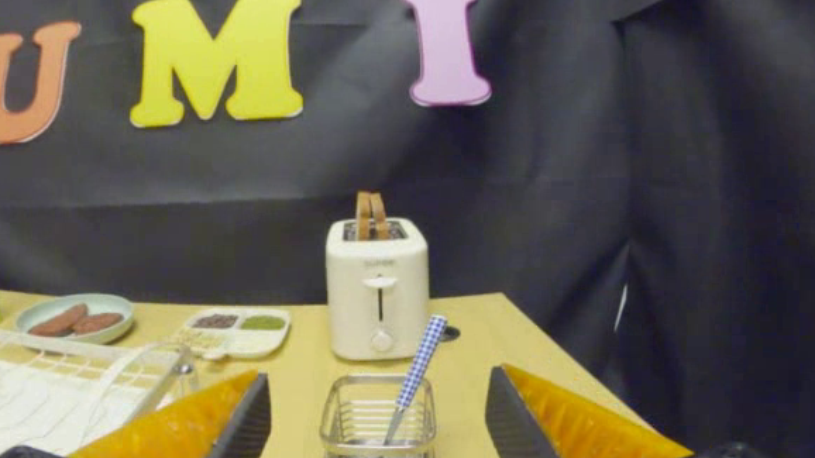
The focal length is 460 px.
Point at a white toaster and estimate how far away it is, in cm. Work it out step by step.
Position in the image: (374, 268)
Edges: (328, 291), (428, 287)
Apparent size = √((428 - 328)² + (291 - 287)²) = 100 px
Real size ≈ 11.4 cm
Depth = focal length · real size / apparent size = 460 · 11.4 / 100 = 52.4 cm
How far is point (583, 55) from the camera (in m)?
0.861
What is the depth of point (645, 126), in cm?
81.2
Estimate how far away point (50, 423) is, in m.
0.284
